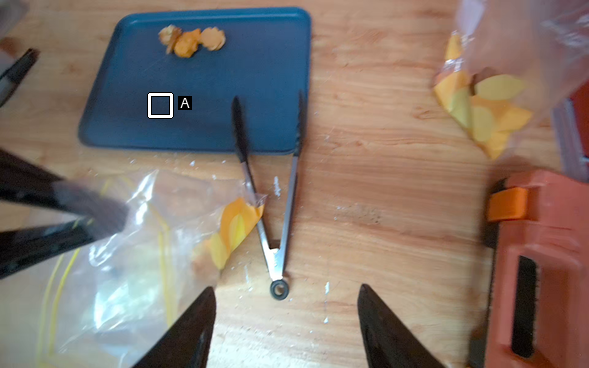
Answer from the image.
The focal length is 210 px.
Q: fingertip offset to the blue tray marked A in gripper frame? Left by 0.222 m, up by 0.036 m and forward by 0.303 m
